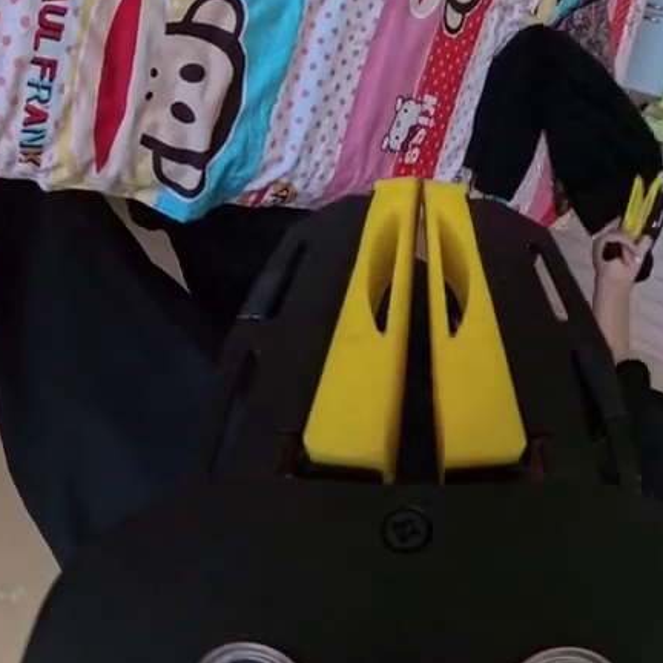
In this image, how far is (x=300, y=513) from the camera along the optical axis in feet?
0.200

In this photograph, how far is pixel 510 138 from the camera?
565 mm

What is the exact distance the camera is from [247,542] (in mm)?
59

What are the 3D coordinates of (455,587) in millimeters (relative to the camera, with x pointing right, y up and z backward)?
(14, -34, -51)

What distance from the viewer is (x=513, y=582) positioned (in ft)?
0.164

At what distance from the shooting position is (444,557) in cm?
5.4

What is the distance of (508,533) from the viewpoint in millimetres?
54

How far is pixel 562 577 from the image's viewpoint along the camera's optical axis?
4.9 centimetres

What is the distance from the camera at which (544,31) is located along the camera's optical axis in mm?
475

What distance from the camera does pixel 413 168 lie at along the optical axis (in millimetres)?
503

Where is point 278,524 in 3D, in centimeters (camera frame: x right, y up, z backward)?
(-0.8, -2.7, -6.1)

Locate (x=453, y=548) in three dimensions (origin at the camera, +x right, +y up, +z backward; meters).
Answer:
(0.014, -0.030, -0.054)
